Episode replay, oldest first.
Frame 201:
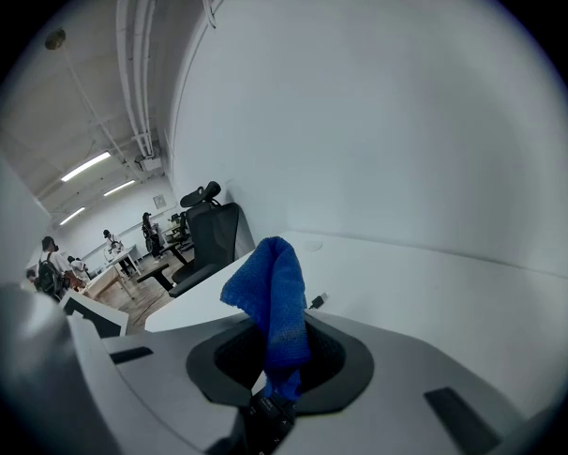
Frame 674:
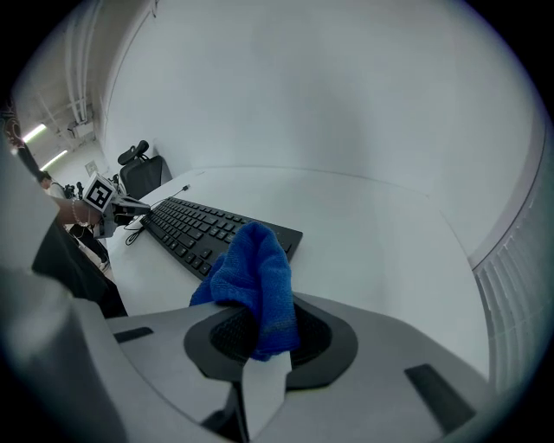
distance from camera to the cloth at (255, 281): 9 cm
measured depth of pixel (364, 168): 36 cm
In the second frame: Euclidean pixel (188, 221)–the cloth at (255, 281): 24 cm
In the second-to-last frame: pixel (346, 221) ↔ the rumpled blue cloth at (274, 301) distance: 37 cm
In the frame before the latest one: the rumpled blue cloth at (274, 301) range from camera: 9 cm
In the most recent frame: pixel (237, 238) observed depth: 10 cm
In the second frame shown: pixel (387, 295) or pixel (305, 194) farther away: pixel (305, 194)
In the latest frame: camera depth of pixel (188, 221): 25 cm
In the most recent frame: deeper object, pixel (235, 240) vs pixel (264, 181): pixel (264, 181)
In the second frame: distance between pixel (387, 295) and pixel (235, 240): 19 cm
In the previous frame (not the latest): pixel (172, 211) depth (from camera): 348 cm
